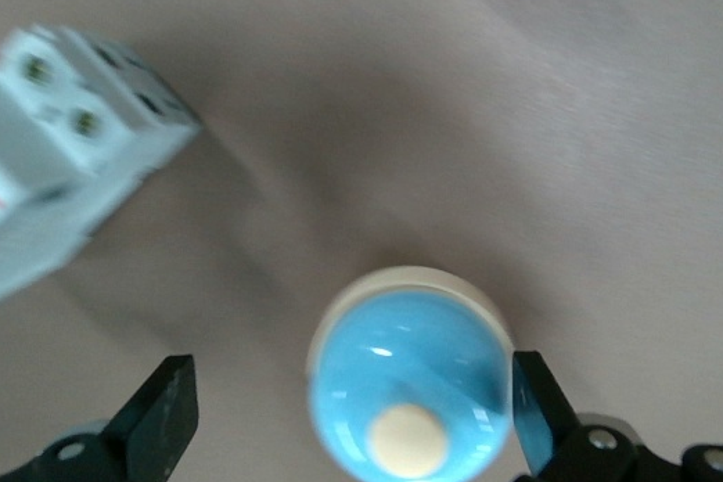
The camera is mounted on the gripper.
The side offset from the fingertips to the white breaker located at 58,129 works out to 7.0cm left.
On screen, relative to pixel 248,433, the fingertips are higher.
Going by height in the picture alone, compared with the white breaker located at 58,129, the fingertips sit lower.
